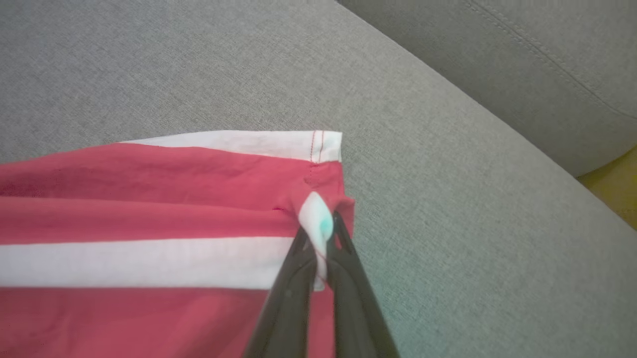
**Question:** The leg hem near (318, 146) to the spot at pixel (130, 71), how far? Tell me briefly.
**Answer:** Straight line: 13.9 centimetres.

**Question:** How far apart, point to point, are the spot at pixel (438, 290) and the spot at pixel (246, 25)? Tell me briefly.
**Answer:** Roughly 22.5 centimetres in a straight line.

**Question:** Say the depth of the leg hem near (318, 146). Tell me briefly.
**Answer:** Roughly 15.7 centimetres from the viewpoint.

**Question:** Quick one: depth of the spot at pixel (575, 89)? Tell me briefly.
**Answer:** It's roughly 24.4 centimetres from the lens.

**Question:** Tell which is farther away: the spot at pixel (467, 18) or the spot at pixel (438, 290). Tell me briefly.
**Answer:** My answer is the spot at pixel (467, 18).

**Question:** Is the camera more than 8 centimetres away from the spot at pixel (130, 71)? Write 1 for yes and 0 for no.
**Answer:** 1

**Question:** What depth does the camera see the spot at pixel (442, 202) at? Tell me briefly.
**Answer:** Depth: 16.1 centimetres.

